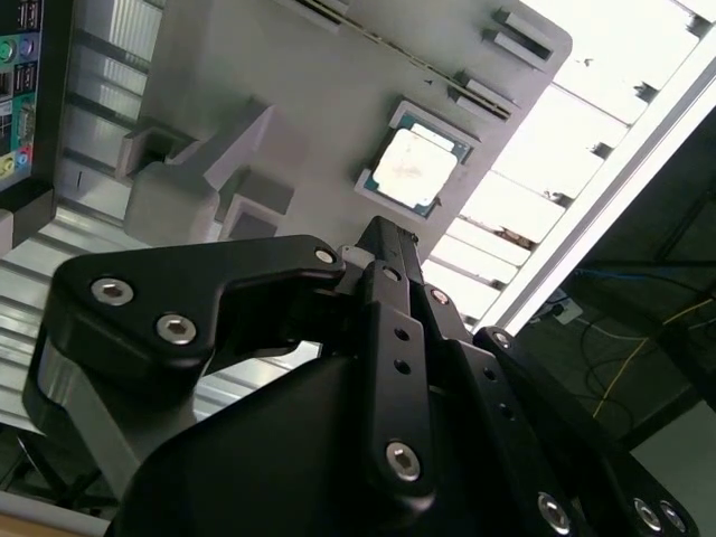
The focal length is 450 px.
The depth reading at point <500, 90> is 27 cm.
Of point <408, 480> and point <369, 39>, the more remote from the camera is point <369, 39>.
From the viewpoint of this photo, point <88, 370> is 7 cm away.
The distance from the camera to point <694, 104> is 27 cm.
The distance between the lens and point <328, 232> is 32 cm.
